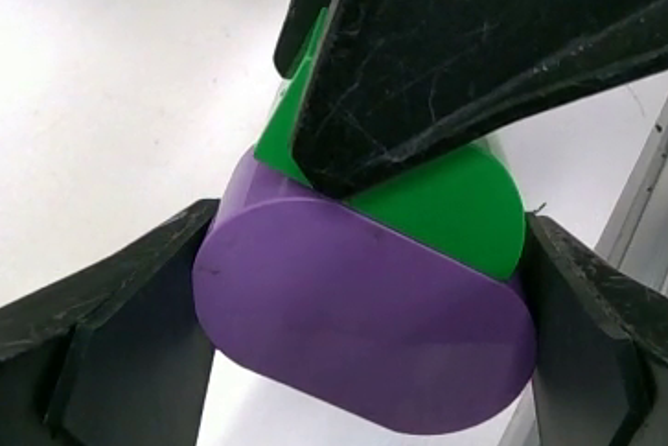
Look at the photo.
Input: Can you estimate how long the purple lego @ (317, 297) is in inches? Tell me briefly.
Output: The real-world length of the purple lego @ (317, 297) comes to approximately 2.4 in.
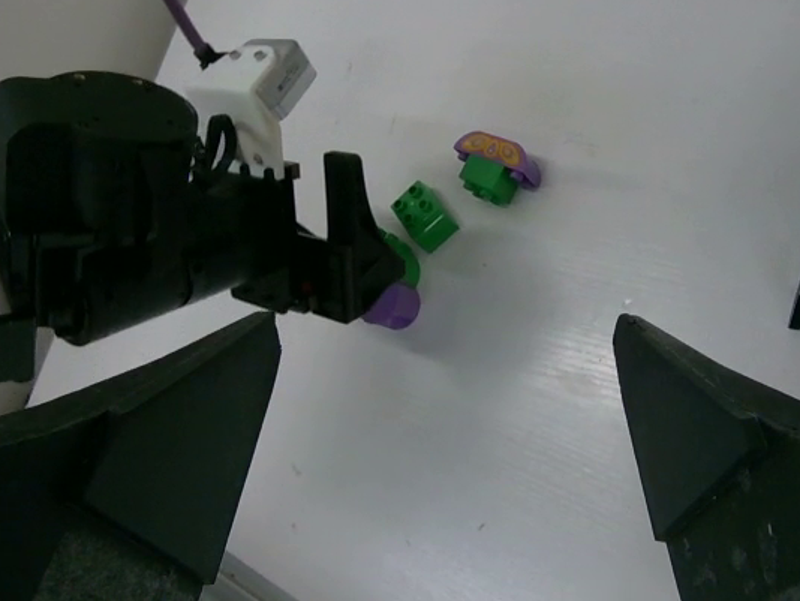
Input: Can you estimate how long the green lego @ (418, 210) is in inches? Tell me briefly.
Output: The real-world length of the green lego @ (418, 210) comes to approximately 2.0 in.
